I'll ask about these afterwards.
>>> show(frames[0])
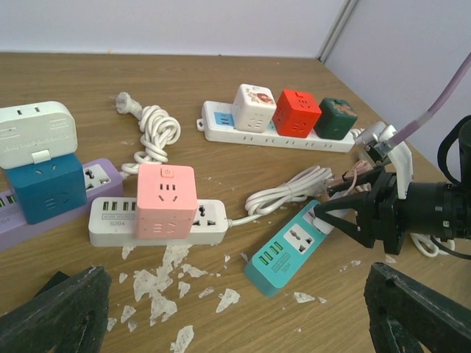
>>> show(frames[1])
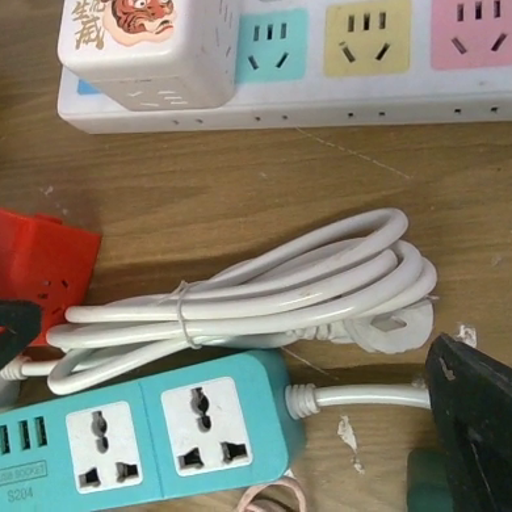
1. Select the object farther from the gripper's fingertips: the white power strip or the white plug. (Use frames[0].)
the white power strip
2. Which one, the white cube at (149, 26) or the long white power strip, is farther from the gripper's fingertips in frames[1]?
the long white power strip
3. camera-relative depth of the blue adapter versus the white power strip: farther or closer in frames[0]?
closer
